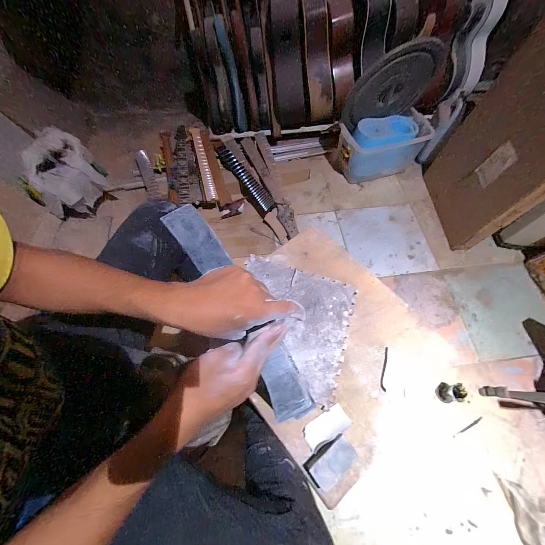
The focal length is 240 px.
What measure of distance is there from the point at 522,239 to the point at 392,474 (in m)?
1.110

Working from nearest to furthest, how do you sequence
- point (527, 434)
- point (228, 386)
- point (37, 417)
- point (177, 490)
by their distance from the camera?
1. point (228, 386)
2. point (37, 417)
3. point (177, 490)
4. point (527, 434)

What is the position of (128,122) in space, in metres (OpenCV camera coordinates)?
(-0.766, -0.800, 1.289)

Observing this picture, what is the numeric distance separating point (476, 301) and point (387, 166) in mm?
772

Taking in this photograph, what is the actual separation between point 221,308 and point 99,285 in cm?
14.9

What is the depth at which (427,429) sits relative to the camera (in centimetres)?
85.3

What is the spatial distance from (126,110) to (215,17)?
0.633 meters

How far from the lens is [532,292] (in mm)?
1048

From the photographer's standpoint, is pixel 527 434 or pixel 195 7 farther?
pixel 195 7

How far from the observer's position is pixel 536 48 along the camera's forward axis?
837mm

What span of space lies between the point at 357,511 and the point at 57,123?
185.3 centimetres

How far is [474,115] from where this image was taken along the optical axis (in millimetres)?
1049

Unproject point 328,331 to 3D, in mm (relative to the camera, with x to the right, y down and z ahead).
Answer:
(136, 145, 593)

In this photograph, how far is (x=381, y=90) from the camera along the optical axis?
1.142 meters

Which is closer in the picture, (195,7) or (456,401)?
(456,401)

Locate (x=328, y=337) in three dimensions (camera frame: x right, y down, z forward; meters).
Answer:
(0.136, 0.157, 0.587)

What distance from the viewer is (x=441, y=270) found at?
109.8 cm

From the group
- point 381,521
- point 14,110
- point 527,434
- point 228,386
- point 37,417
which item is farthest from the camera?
point 14,110

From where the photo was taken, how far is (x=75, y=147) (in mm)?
1069

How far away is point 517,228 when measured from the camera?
1044 millimetres

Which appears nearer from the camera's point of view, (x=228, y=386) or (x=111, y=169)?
(x=228, y=386)

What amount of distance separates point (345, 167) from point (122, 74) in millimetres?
1275

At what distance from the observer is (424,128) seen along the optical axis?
117.9 cm
